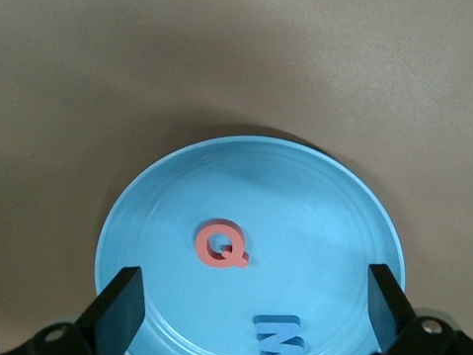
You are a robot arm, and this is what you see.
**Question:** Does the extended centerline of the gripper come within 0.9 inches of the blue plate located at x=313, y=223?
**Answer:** No.

